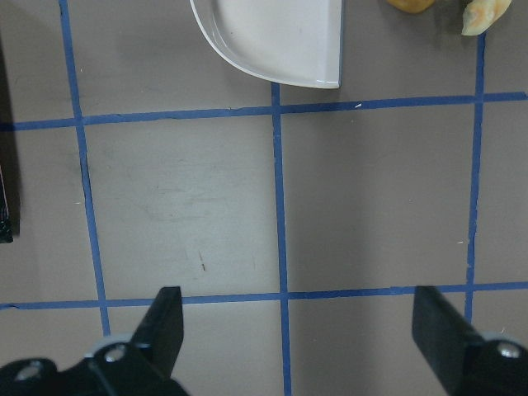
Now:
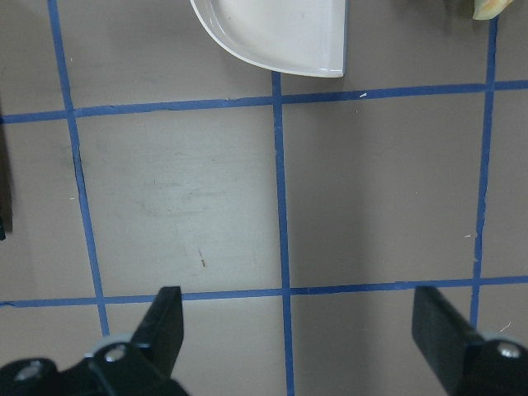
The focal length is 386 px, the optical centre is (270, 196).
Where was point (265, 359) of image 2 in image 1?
[263, 363]
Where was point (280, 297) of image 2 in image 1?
[278, 301]
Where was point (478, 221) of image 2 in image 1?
[470, 228]
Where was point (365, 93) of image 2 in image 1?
[359, 104]
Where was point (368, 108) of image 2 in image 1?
[363, 118]
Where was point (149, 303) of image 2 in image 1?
[150, 304]
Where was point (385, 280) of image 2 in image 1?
[381, 285]
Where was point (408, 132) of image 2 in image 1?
[402, 141]
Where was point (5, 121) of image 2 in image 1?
[16, 128]
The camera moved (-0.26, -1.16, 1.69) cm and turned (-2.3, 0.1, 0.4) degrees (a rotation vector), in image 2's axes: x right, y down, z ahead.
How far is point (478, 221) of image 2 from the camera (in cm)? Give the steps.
Same point in image 1: (470, 228)
Lens distortion: small
Corrected for the turn = (470, 228) rotated by (2.3, -0.1, -0.4) degrees = (469, 211)
Parallax in y = 211 − 221 = -10 px
Pixels from centre = 211 − 196 = 15 px
Depth = (focal length × move down − pixels from centre × move ahead) ÷ parallax = (386 × (-1.16) − 15 × 1.69) ÷ (-10) = (-447.76 − 25.35) ÷ (-10) = -473.11 ÷ (-10) = 47.3 cm
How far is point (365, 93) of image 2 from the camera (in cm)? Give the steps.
Same point in image 1: (359, 104)
Lens distortion: small
Corrected for the turn = (359, 104) rotated by (2.3, -0.1, -0.4) degrees = (359, 87)
Parallax in x = 359 − 365 = -6 px, too small to triangulate
Depth by eye ≈ 43.5 cm
